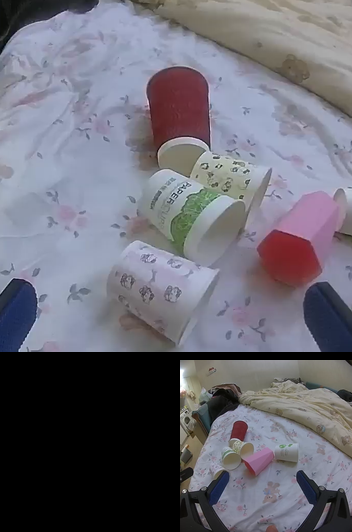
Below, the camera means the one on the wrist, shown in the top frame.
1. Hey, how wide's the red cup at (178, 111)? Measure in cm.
It measures about 7.5cm.
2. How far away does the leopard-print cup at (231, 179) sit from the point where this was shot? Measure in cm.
30.4cm.
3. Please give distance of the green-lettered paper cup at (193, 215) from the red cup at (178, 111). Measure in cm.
They're about 15.3cm apart.
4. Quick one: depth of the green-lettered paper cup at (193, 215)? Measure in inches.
The depth is 10.3in.
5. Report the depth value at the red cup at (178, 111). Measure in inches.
14.3in, roughly.
